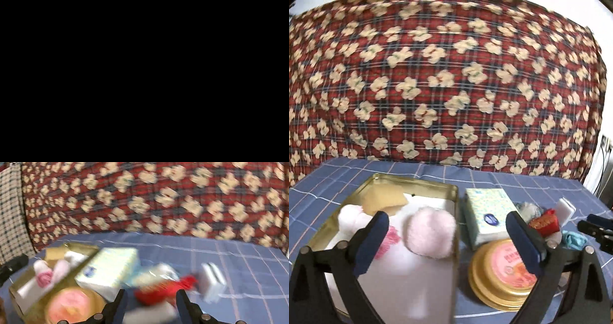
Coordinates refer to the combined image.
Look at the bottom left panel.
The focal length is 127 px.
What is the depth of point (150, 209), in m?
0.45
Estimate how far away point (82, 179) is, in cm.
40.8
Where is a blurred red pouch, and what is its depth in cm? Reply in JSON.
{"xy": [162, 292], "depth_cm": 19.3}
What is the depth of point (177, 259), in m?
0.35
